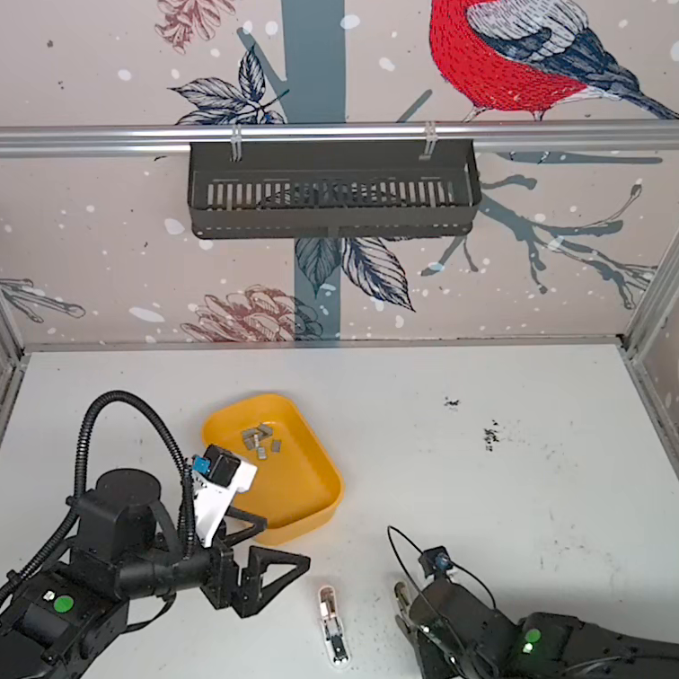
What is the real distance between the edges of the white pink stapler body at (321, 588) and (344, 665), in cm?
10.3
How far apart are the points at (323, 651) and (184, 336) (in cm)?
66.0
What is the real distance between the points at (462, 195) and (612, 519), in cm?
53.8
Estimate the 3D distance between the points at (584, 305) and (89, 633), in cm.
106.1
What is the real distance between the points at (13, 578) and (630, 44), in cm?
99.2
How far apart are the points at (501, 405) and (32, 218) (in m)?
0.85
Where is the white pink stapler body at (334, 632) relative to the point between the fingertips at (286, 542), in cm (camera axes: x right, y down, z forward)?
6.3, 15.4, 16.1
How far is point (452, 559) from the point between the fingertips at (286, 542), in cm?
21.5
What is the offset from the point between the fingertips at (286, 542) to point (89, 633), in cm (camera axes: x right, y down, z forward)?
-15.9, 3.5, -17.6
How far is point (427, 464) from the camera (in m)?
1.07
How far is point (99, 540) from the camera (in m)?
0.55
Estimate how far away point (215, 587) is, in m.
0.63
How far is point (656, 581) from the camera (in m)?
0.92
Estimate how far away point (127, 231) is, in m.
1.09
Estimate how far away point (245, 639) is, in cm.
89.4
